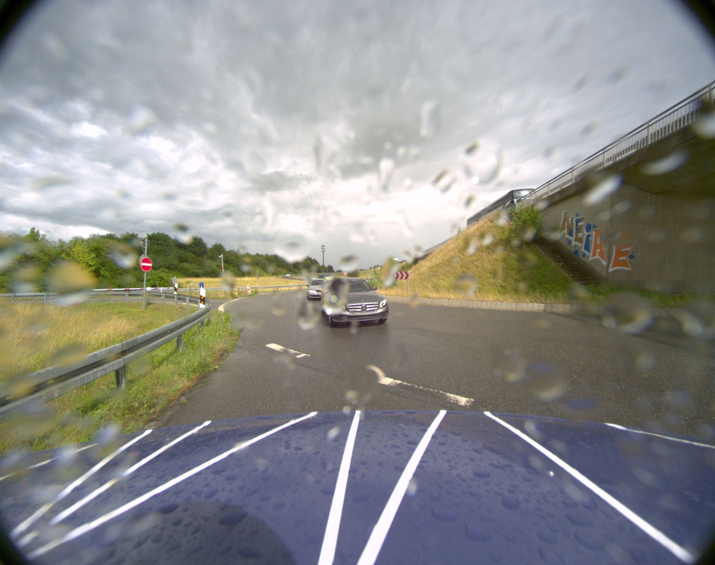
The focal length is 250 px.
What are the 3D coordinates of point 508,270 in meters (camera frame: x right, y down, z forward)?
(8.82, -0.87, 14.82)

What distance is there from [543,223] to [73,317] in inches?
996

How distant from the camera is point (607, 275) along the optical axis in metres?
12.7

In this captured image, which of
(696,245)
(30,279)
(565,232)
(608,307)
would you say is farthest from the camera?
(30,279)

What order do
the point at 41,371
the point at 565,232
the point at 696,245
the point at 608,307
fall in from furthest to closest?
the point at 565,232
the point at 696,245
the point at 608,307
the point at 41,371

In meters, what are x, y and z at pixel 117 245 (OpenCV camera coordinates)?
(-35.56, -5.80, 37.05)

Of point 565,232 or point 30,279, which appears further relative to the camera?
point 30,279

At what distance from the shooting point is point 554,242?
1611 centimetres

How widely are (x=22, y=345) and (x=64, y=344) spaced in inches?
44.7

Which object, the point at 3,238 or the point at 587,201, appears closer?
the point at 587,201

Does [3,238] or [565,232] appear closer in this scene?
[565,232]

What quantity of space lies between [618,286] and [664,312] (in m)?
5.31

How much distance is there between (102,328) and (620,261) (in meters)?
23.1

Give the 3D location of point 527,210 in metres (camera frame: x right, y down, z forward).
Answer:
(11.02, -4.85, 16.41)

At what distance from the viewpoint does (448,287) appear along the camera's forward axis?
15897 mm

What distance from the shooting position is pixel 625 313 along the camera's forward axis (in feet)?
26.1

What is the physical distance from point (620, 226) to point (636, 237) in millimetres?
924

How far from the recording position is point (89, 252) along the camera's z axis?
1335 inches

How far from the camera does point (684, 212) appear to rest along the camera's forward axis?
12016 millimetres

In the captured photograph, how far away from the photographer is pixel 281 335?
24.2 ft

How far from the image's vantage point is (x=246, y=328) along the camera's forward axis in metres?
8.67

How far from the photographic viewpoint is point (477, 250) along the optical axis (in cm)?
1815

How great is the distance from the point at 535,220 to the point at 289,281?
70684 millimetres
